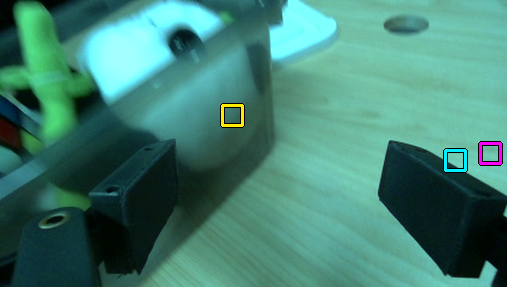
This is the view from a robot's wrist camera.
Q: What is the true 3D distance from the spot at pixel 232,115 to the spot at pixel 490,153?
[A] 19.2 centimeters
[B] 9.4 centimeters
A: A
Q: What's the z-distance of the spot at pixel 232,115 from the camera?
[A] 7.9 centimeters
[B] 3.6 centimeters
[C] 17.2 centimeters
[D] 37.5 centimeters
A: C
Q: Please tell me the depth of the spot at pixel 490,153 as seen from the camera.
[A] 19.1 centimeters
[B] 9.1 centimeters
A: A
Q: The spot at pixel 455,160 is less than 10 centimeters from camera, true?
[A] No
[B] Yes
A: A
